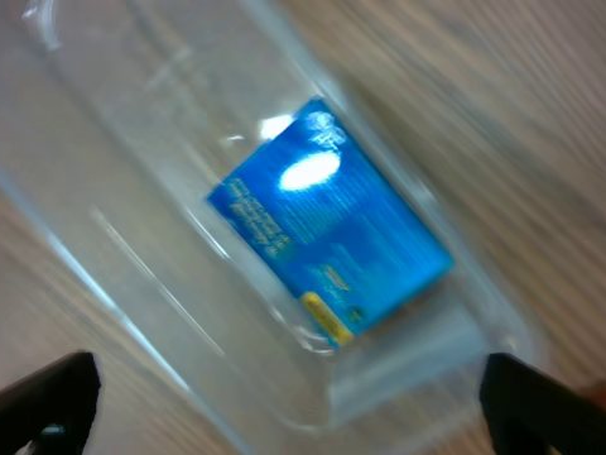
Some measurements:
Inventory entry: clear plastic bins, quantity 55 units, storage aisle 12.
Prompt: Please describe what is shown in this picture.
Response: A blue packet with a yellow patch lies inside a clear plastic container on a wood-grain surface, with dark gripper tips visible at the lower edges.

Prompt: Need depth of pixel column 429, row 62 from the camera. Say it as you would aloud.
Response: Nine inches.

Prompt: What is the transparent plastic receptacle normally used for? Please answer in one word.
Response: Storage

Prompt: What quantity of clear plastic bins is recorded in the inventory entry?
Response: The recorded quantity is 55 units.

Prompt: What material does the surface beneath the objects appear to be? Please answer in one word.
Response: Wood

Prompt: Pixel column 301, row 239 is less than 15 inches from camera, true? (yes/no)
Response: Yes.

